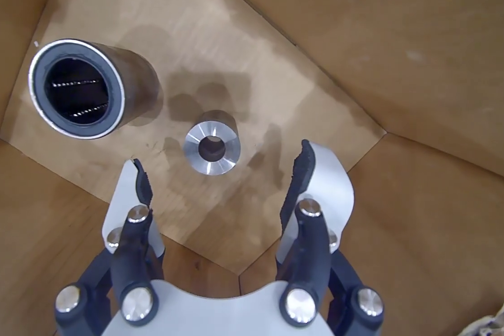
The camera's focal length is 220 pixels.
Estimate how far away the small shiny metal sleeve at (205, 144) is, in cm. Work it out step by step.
True span ≈ 3.7 cm
Edge pixels: (183, 150), (239, 136)
Span in the image = √((239 - 183)² + (150 - 136)²) = 58 px
Depth = focal length · true span / span in the image = 220 · 3.7 / 58 = 14.0 cm
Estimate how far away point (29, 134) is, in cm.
18.5
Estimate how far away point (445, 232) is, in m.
0.110
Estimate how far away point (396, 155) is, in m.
0.166
